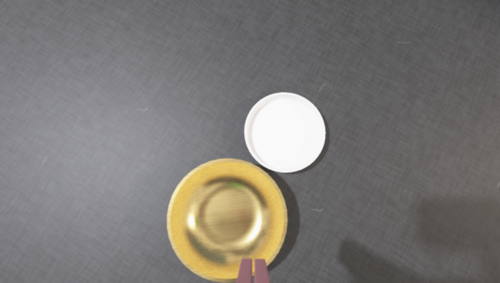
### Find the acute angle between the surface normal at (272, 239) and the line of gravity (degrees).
Approximately 54 deg.

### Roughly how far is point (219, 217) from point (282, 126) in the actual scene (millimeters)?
Approximately 112 mm.

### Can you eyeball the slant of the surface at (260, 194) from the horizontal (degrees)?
Approximately 40 deg.

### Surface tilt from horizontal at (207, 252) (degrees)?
Approximately 41 deg.

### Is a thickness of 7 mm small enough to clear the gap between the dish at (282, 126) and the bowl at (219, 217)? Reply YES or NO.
YES.

